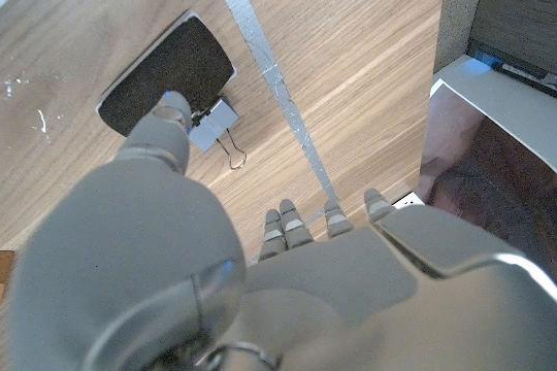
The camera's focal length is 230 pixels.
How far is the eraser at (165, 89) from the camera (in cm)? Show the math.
True size ~ 11.0 cm
Edges: (121, 134), (215, 40)
Size in pixels = sqrt((215 - 121)**2 + (134 - 40)**2) = 133 px
Distance from the camera = focal length * true size / size in pixels = 230 * 11.0 / 133 = 19.0 cm
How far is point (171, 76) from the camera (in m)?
0.186
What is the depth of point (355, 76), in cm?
29.9
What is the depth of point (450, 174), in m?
0.665
